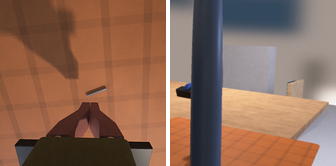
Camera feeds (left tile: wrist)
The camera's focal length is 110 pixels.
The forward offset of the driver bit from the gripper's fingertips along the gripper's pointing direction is 38 mm.
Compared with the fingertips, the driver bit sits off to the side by 8 mm to the right.
